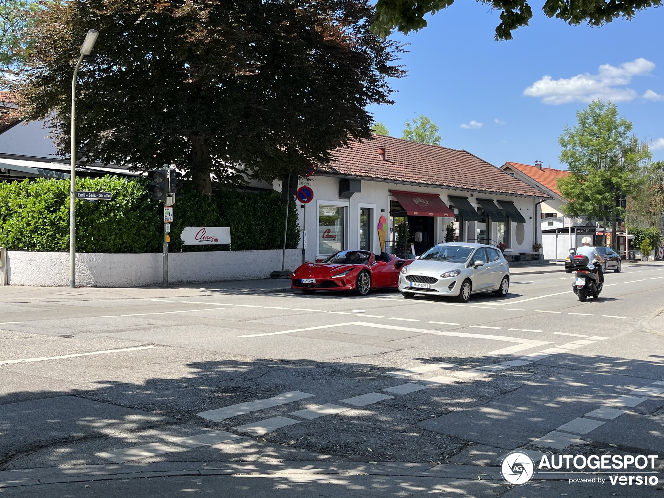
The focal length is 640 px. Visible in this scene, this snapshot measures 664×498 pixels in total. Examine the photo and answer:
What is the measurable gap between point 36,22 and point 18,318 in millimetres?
11530

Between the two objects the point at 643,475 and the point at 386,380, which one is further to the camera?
the point at 386,380

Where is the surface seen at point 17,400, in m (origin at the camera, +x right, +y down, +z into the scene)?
(-2.94, 1.42, 6.01)

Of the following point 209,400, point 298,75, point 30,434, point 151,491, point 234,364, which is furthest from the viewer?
point 298,75

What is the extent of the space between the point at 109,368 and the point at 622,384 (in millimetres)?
5970

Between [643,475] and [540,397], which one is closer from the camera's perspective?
[643,475]

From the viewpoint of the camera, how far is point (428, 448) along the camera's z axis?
4992 millimetres

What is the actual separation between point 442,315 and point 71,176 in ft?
37.6

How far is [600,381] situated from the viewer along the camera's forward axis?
757 centimetres

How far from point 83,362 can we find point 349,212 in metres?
23.2

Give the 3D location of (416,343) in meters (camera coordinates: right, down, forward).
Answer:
(1.31, 1.48, 10.04)

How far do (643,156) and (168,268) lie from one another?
142 feet

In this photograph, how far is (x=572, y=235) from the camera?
172 ft

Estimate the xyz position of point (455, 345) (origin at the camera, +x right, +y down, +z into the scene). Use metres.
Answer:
(1.91, 1.50, 9.95)

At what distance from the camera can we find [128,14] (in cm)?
1798

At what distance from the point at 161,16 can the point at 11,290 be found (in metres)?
8.83

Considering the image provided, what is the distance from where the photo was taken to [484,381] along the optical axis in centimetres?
745

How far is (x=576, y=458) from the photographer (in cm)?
484

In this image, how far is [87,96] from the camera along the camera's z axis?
19.6 meters

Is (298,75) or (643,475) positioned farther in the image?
(298,75)

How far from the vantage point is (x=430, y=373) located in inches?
306

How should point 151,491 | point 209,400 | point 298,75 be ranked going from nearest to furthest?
point 151,491 → point 209,400 → point 298,75

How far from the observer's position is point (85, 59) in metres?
19.0
